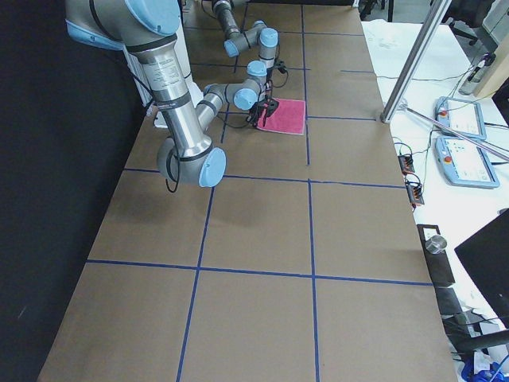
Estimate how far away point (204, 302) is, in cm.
95.6
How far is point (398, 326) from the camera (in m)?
0.912
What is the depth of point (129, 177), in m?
1.239
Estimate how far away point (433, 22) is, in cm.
104.2
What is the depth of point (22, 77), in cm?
77.7
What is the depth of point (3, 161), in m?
0.747
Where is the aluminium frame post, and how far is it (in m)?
(437, 12), 1.017 m
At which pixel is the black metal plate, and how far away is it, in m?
(439, 266), 1.063 m
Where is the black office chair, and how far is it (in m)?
(472, 13), 2.964 m
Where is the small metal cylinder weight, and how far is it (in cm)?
(437, 243), 108.7 cm
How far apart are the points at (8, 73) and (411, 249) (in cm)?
133.2
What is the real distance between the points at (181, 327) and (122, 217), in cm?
48.0
